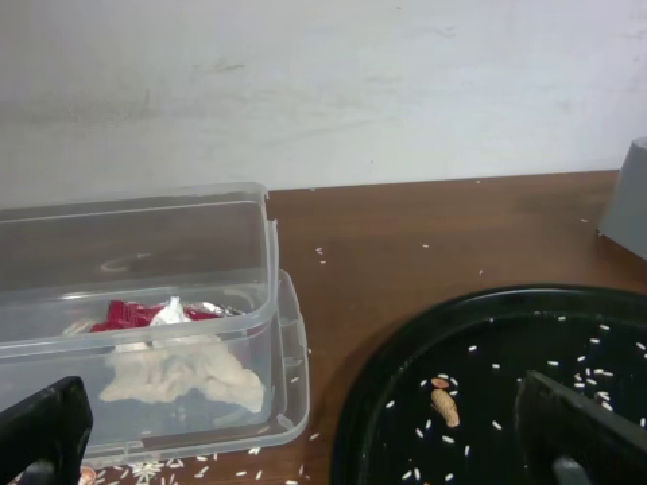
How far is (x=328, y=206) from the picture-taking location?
579 millimetres

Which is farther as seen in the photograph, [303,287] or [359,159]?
[359,159]

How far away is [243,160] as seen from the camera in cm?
60.5

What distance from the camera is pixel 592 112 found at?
62.5 cm

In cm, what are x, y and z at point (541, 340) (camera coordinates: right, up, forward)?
(17.1, -7.7, 34.9)

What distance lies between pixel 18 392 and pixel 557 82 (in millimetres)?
676

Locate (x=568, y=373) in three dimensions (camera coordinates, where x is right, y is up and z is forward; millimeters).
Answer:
(175, -94, 319)

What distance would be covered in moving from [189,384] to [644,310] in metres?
0.357

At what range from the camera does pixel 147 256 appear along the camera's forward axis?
40.2 cm

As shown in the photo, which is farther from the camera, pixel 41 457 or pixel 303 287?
pixel 303 287

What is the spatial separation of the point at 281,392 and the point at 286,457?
0.048 metres

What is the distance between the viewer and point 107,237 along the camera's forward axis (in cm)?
38.6

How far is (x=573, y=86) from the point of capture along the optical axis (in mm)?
605

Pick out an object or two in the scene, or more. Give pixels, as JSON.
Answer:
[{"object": "clear tub", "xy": [76, 310]}]

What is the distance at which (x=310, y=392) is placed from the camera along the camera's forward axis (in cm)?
31.3

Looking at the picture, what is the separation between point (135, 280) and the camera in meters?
0.412

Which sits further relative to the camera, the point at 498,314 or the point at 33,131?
the point at 33,131

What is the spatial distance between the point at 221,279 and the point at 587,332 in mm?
317
